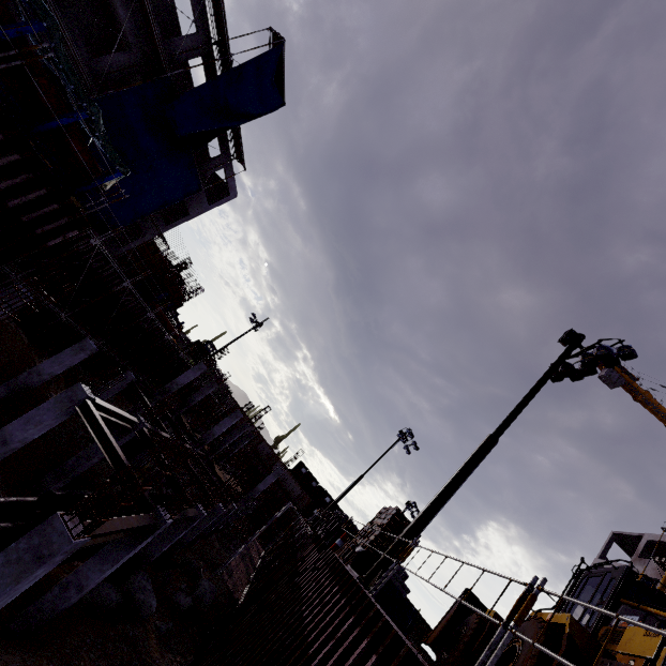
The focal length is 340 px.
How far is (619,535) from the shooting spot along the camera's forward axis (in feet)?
121

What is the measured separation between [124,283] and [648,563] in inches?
1835

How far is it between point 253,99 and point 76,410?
22.0 m

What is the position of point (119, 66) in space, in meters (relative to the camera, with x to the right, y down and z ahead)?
(-11.63, -14.50, 18.71)

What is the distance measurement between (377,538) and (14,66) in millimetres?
16312

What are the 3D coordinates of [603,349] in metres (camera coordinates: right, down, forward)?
(8.76, 0.54, 11.05)

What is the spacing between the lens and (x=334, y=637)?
210 inches

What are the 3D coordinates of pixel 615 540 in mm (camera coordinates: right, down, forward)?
(30658, 22511, 37086)

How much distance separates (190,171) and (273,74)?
863 centimetres

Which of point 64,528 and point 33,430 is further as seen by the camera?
point 33,430

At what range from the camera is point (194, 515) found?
1397cm

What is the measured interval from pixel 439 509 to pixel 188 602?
1350cm

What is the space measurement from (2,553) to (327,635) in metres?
5.45

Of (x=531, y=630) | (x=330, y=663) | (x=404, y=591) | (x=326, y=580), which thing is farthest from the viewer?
(x=404, y=591)

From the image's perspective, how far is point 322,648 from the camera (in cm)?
550

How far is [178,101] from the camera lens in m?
19.8

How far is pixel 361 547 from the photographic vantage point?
12.4 meters

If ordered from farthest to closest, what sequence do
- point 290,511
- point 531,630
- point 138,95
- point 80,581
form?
point 290,511
point 138,95
point 80,581
point 531,630

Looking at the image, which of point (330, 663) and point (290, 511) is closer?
point (330, 663)

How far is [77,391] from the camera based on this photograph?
455 inches

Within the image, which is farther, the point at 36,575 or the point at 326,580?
the point at 326,580

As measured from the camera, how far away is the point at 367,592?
21.6 ft

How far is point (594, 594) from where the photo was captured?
7.00m
